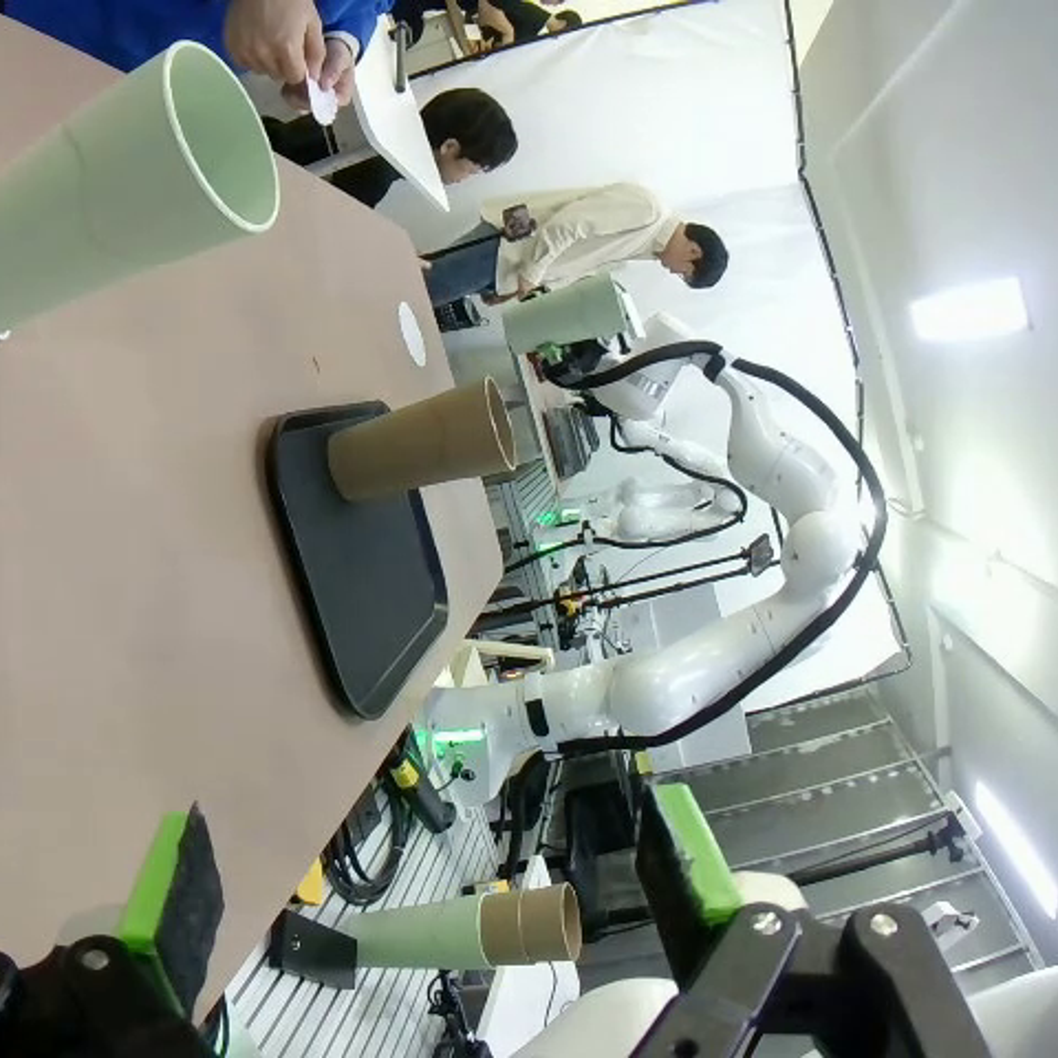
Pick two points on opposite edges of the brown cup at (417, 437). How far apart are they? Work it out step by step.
Real size ≈ 7.1 cm
Endpoints: (406, 405), (433, 482)
Apparent size = √((433 − 406)² + (482 − 405)²) = 82 px
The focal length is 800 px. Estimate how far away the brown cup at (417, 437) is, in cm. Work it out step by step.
Depth = focal length × real size ÷ apparent size = 800 × 7.1 ÷ 82 = 69.3 cm
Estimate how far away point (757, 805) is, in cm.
427.1
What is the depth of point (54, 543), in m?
0.365
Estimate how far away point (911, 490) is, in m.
3.637
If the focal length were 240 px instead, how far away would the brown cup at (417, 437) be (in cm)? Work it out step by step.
Depth = focal length × real size ÷ apparent size = 240 × 7.1 ÷ 82 = 20.8 cm
